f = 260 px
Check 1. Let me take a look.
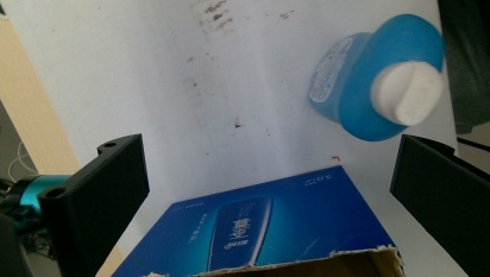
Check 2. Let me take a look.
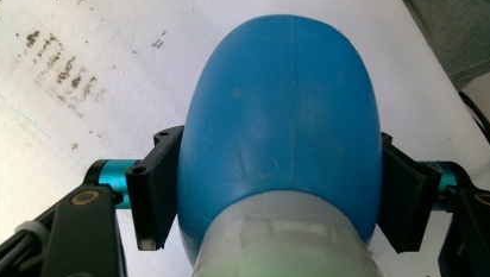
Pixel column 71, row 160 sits twenty-five centimetres from the camera.
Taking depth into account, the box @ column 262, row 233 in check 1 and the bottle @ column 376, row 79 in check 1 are seventeen centimetres apart.
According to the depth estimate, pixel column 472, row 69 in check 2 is twenty-nine centimetres from the camera.
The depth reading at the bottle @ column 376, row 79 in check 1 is fifteen centimetres.
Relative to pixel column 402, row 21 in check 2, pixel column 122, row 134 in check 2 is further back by four centimetres.
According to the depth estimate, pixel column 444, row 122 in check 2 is twenty-two centimetres from the camera.
